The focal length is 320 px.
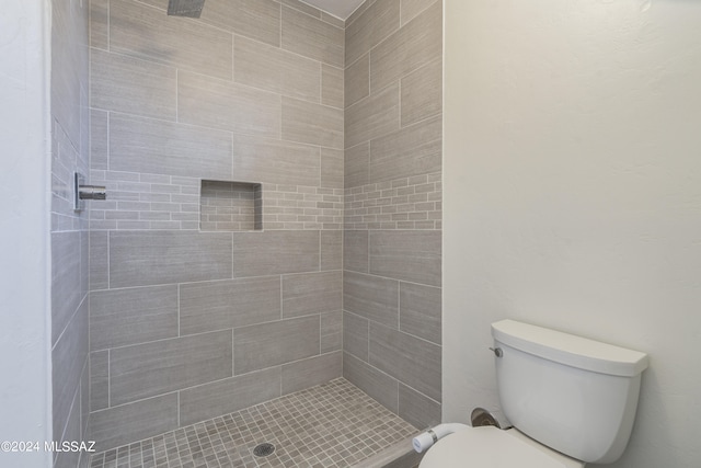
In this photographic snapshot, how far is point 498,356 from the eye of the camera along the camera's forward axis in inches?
44.0

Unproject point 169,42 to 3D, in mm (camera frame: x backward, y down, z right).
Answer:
(-1603, -961, -909)

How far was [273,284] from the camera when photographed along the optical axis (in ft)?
6.31

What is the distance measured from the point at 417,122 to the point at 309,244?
978mm

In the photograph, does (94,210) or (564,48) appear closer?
(564,48)

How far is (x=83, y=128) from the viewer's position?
1.31 m

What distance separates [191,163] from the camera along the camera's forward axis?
167 cm

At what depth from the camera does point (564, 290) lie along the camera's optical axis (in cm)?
108

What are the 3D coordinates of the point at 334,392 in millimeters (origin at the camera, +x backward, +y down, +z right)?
(-2004, 996, -100)

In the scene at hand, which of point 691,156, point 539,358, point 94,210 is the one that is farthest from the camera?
point 94,210

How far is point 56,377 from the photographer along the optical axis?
2.33 ft

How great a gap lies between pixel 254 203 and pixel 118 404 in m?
1.20

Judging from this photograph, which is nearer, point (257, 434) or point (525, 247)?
point (525, 247)

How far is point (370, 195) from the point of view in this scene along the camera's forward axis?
1.95 m

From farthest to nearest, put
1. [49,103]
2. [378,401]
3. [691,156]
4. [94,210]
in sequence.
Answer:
[378,401], [94,210], [691,156], [49,103]

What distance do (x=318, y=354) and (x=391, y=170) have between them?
1263 millimetres

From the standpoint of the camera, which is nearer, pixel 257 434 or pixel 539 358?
pixel 539 358

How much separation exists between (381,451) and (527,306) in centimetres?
95

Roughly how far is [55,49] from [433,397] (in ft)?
6.00

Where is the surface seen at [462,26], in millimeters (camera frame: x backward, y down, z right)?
(-1422, -921, 499)

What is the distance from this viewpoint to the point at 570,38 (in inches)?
41.9

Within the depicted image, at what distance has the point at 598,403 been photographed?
2.86ft

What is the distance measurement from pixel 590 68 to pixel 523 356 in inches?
37.3
